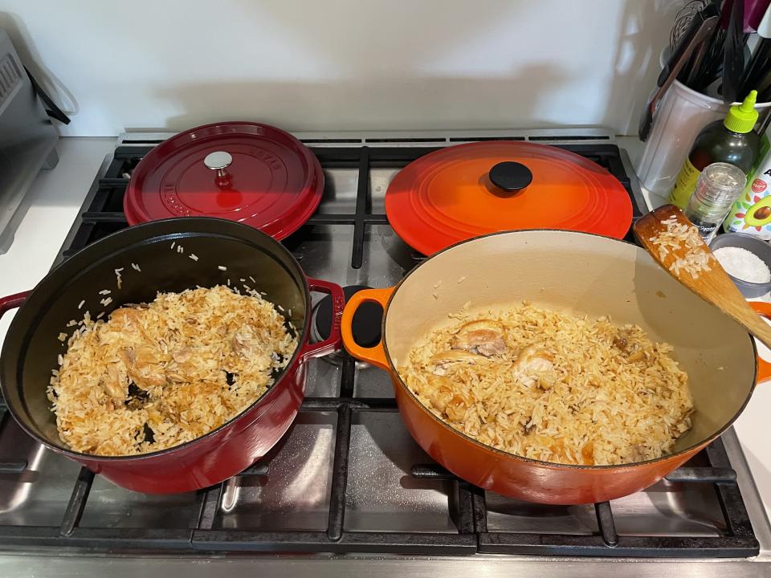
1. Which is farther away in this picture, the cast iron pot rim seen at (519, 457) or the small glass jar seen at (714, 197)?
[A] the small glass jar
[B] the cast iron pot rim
[A] the small glass jar
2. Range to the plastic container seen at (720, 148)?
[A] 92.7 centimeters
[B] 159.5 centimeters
[A] 92.7 centimeters
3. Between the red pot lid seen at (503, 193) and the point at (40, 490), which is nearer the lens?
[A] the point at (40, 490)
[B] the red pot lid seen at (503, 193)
[A] the point at (40, 490)
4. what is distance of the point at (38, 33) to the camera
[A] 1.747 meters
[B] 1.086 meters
[B] 1.086 meters
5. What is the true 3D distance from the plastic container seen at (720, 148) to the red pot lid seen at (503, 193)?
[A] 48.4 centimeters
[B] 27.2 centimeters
[B] 27.2 centimeters
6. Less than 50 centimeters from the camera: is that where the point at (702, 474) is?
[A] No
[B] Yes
[A] No
